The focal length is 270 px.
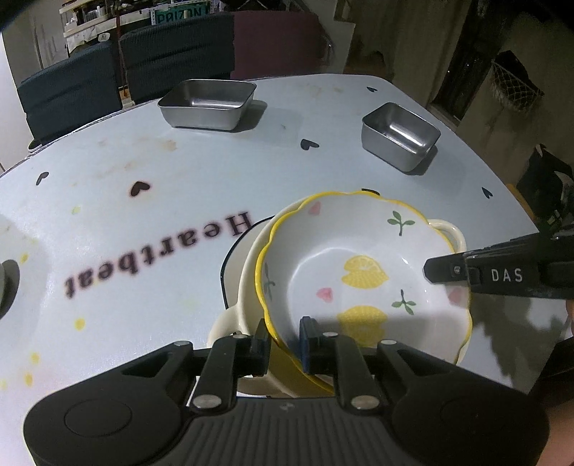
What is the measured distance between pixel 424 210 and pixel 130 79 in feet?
2.857

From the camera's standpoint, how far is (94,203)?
0.265m

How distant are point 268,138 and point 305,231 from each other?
22.1 cm

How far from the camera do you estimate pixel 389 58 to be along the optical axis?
202.5 cm

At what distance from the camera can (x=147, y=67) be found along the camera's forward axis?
0.584 metres

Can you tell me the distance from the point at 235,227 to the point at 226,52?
0.823m

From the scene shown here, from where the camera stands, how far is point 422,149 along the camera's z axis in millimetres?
382

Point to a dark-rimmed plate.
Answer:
[225,276]

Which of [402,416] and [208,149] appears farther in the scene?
[208,149]

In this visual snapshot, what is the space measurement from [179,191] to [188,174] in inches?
1.19

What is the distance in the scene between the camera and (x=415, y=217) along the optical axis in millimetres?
192

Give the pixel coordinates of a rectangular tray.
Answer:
(208, 104)

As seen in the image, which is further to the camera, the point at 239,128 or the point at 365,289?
the point at 239,128

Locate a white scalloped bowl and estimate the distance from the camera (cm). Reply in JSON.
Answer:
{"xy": [358, 272], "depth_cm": 19.7}

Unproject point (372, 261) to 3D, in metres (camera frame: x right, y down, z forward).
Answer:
(0.067, 0.000, 0.202)

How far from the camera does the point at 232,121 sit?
1.074ft

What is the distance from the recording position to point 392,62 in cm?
202.3

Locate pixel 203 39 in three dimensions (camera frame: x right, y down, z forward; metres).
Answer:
(-0.265, -0.719, 0.610)

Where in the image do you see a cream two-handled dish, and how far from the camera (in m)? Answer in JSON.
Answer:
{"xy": [247, 286], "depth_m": 0.161}

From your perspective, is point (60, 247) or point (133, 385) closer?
point (133, 385)

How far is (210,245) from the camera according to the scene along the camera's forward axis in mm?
255

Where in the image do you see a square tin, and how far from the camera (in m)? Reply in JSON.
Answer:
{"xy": [400, 134], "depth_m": 0.397}
